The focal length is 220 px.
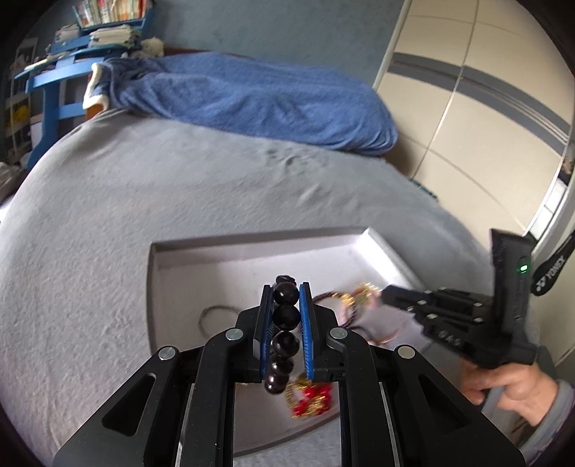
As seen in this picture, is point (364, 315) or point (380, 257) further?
point (380, 257)

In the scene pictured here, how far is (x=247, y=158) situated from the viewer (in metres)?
0.490

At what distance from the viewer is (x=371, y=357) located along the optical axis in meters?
0.061

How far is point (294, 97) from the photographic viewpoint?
32.05 inches

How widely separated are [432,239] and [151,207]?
590 millimetres

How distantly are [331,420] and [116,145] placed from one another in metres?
0.623

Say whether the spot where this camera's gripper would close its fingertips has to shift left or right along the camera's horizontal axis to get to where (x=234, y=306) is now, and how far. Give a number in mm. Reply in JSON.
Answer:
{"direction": "left", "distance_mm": 50}

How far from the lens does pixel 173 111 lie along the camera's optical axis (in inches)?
24.50

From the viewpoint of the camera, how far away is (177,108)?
24.61 inches

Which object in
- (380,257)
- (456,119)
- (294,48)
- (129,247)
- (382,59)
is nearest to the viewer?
(129,247)

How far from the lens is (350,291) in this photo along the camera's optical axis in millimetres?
255

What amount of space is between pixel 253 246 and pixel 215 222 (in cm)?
8.5

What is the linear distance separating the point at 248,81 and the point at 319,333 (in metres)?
1.027

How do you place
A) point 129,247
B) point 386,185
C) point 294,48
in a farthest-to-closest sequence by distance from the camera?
1. point 294,48
2. point 386,185
3. point 129,247

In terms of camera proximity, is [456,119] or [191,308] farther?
[456,119]

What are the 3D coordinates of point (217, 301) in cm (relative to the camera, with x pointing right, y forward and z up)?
(-6.7, 19.6, -6.0)

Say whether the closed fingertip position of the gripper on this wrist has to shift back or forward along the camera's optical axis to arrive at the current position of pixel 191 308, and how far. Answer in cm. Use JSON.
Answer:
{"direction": "forward", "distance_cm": 5.0}

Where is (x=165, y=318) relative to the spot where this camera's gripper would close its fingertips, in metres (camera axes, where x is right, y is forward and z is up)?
(-0.107, 0.032, -0.036)

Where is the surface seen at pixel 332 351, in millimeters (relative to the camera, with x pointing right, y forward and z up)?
(16, 70, -40)

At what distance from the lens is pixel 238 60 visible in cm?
78.2

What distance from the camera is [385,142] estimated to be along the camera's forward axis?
0.885 m

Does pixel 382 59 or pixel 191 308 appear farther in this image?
pixel 382 59

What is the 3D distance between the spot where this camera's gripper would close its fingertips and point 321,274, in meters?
0.139

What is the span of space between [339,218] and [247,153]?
0.286m

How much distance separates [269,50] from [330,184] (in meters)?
1.375

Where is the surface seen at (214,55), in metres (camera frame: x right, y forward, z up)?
(-0.352, 0.743, 0.869)

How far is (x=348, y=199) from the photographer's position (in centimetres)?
49.0
